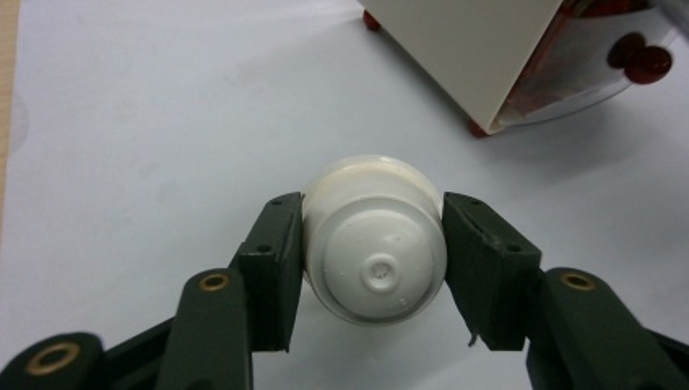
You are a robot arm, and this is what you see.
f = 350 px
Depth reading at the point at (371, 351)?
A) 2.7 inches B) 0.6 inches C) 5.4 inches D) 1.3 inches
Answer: C
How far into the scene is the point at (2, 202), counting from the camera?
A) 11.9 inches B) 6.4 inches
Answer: B
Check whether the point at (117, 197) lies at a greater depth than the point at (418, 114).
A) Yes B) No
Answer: B
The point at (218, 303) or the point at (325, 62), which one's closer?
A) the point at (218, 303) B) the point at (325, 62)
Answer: A
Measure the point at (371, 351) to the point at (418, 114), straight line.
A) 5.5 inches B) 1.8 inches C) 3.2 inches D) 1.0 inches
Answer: A
